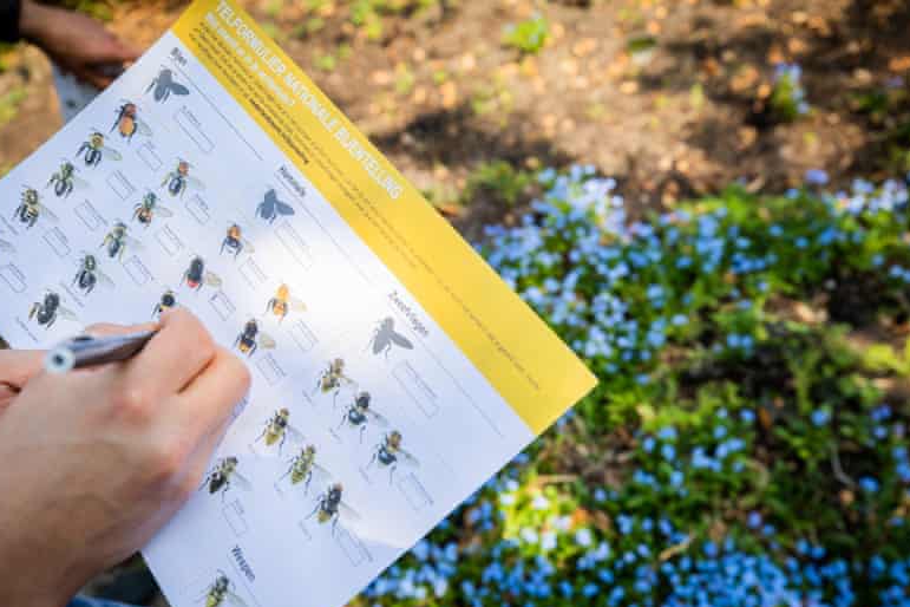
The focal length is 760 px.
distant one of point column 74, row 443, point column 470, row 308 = point column 470, row 308
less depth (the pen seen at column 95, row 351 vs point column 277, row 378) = the pen seen at column 95, row 351
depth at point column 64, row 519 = 37.0 centimetres
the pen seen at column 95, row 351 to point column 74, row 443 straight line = 7.1 centimetres
